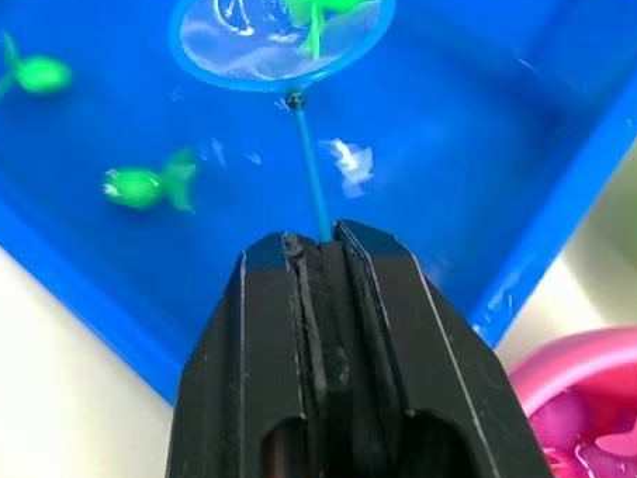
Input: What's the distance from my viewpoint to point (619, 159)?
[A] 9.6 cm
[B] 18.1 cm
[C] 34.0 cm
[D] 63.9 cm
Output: B
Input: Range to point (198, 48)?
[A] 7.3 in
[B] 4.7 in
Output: A
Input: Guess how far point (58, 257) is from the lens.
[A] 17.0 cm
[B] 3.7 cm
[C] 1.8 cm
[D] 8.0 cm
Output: A
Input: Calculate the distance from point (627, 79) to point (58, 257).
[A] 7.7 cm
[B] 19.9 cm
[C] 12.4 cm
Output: B
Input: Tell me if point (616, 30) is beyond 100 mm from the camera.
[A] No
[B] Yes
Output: B
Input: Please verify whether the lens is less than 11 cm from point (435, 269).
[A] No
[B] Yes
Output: A
